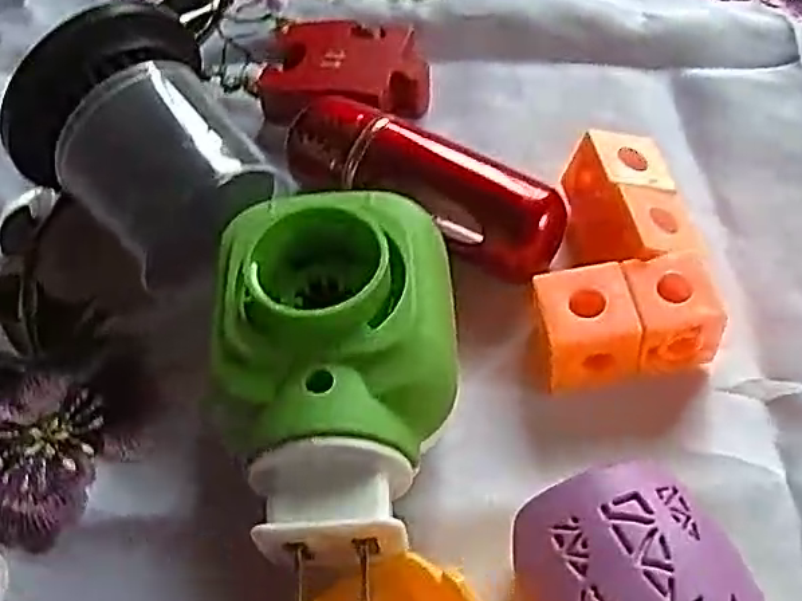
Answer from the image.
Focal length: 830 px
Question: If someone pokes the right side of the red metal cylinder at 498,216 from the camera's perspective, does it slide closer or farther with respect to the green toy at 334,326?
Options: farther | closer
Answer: closer

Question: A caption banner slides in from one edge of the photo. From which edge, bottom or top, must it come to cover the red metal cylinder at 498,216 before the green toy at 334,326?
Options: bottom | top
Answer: top

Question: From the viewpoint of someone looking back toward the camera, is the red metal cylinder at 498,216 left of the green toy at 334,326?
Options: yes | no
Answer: yes

